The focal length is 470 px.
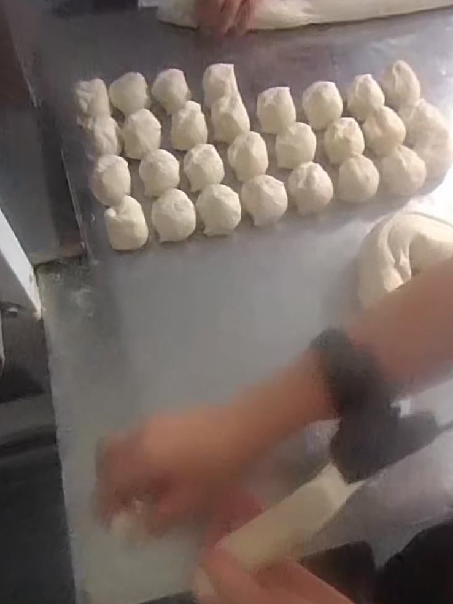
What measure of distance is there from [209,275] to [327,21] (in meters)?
0.483

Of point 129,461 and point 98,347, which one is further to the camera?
point 98,347

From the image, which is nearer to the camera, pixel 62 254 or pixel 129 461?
pixel 129 461

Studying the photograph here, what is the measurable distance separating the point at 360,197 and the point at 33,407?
1.732ft

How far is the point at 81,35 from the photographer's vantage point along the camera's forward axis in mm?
764

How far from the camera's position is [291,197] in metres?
0.547

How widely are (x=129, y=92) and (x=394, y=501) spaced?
1.810 feet

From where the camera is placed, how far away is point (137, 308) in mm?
516

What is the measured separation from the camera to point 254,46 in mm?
731

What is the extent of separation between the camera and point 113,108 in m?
0.614

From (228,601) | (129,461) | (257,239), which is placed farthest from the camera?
(257,239)

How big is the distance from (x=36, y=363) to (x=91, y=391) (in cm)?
8.5

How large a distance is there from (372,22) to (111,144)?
47.5cm

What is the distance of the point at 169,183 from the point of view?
56.0 centimetres

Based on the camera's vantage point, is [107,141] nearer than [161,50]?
Yes

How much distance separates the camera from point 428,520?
394 millimetres

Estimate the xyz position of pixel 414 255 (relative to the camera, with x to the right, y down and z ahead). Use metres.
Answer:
(0.191, -0.046, 0.497)

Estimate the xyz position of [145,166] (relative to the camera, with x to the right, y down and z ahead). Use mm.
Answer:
(-93, -154, 550)

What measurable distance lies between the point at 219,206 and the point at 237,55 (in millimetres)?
340

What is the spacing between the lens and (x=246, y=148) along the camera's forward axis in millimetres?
555

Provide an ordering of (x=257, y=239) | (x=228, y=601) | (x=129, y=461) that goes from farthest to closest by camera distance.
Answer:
(x=257, y=239)
(x=129, y=461)
(x=228, y=601)

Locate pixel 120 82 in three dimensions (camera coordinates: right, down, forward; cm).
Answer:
(-13.5, -27.3, 61.2)

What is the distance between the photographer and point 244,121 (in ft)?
1.933
